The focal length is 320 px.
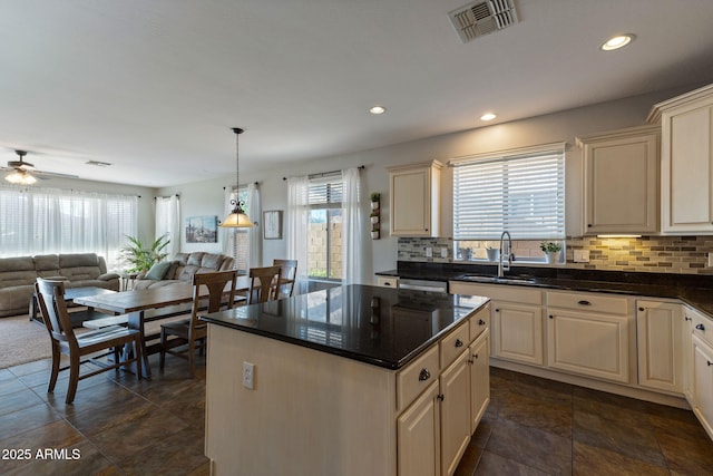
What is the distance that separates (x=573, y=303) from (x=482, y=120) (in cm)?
204

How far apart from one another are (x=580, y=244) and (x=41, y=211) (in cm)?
907

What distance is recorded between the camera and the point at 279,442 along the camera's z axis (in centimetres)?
136

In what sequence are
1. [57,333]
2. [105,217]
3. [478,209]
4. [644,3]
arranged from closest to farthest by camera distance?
[644,3], [57,333], [478,209], [105,217]

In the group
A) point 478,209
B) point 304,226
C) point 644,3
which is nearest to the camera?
point 644,3

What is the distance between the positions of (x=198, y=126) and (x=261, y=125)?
28.7 inches

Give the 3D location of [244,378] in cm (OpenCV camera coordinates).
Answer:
(-52, 66, 148)

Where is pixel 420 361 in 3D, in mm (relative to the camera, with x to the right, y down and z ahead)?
(255, 493, 1262)

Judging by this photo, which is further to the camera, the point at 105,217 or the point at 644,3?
the point at 105,217

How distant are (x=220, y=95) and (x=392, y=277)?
256 centimetres

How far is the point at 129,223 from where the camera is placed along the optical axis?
7.58 metres

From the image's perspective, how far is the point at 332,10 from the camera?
178 centimetres

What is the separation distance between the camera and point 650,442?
80.7 inches

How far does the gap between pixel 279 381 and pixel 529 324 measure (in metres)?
2.49

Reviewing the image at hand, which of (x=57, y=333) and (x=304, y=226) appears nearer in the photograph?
(x=57, y=333)

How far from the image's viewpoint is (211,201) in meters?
6.82

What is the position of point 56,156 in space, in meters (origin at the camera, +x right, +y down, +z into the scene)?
(-4.64, -1.26, 4.89)

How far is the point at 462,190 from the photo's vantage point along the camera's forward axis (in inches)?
151

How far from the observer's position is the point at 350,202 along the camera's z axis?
4.63 m

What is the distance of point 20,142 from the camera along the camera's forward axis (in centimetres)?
416

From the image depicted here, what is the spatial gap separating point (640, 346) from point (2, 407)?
496cm

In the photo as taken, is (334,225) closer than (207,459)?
No

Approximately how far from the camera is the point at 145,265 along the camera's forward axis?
286 inches
